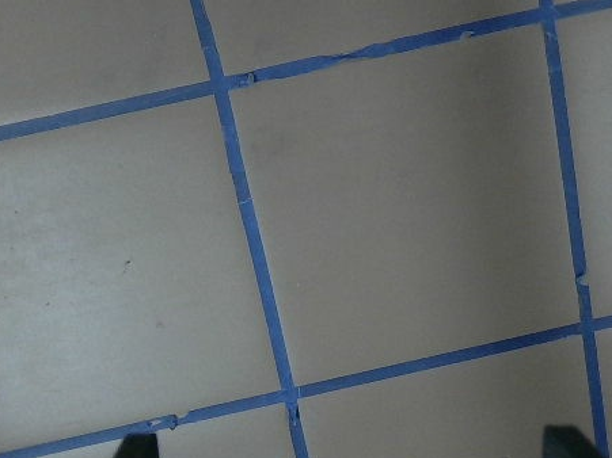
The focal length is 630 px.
Depth to the point at [544, 251], please.
485 mm.
What's the camera depth reading for the point at [593, 399]?
514 mm.
Estimate the camera's range to the point at [314, 262].
475 mm.
How far into the scene is the point at [289, 44], counting from the camera?
440 mm.
Camera-to-point at [219, 370] range?
488 mm.
Let me check the distance from the point at [509, 0] to the point at [155, 11].
248 mm.
is the camera less than 800 mm away from the point at [155, 11]
Write 1 for yes and 0 for no.
1
